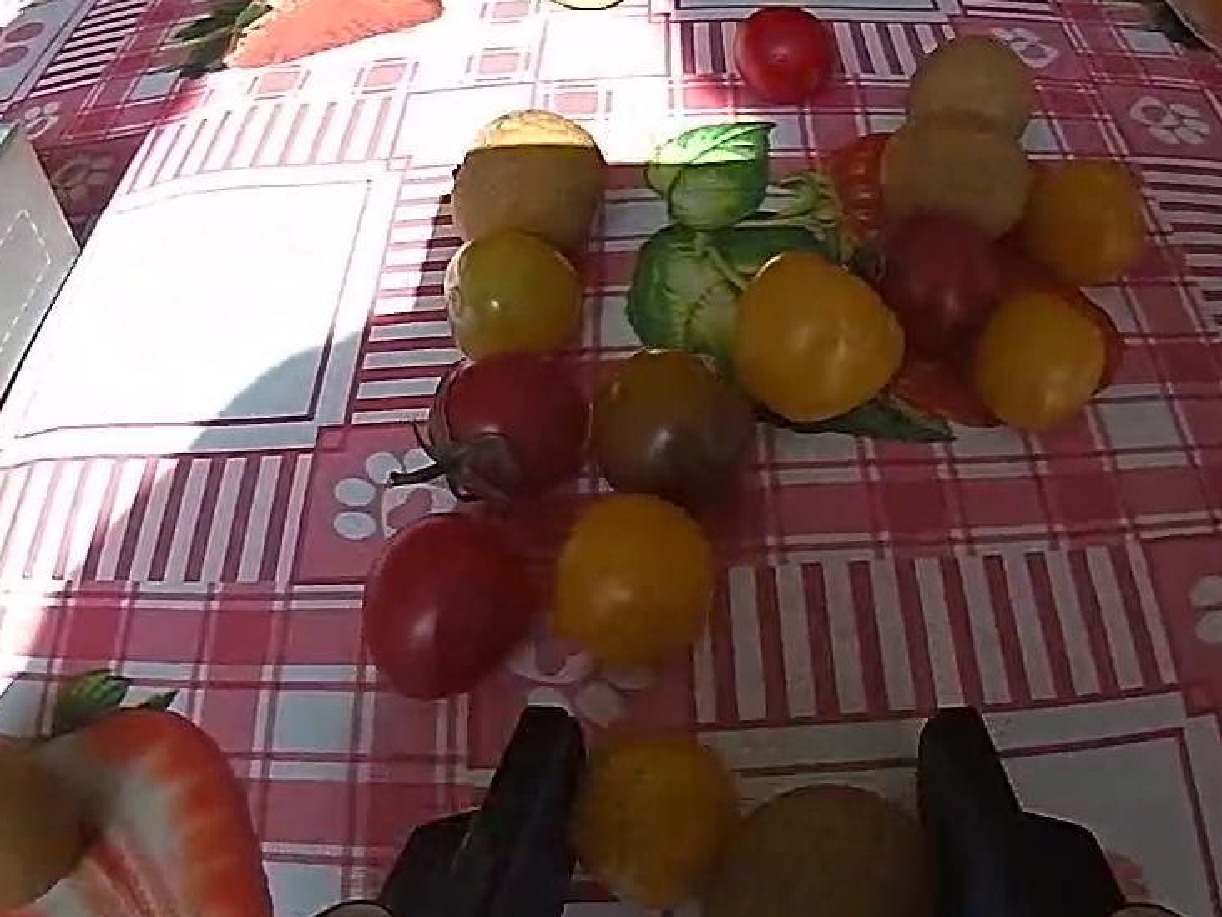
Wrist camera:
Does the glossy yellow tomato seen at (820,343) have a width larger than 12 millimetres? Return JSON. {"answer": true}
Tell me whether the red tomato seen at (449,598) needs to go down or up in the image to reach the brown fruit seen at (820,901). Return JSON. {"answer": "down"}
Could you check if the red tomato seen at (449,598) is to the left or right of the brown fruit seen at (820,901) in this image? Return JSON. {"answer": "left"}
